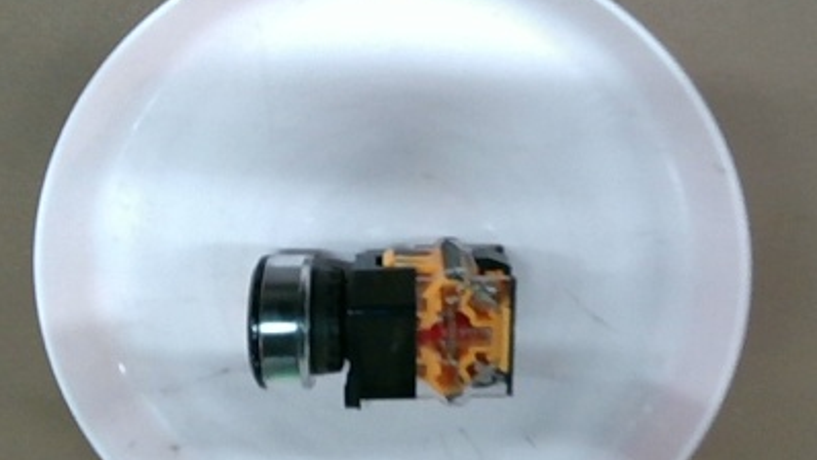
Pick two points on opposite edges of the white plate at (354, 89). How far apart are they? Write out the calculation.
Actual size ~ 18.1 cm
Edges: (35, 265), (748, 265)
Size in the image = 748 - 35 = 713 px
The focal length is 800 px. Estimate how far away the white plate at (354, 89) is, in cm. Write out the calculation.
Depth = focal length * actual size / size in the image = 800 * 18.1 / 713 = 20.3 cm
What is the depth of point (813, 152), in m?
0.216
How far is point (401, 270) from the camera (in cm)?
19.7
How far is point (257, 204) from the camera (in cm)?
21.7
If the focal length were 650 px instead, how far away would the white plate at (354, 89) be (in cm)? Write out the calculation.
Depth = focal length * actual size / size in the image = 650 * 18.1 / 713 = 16.5 cm
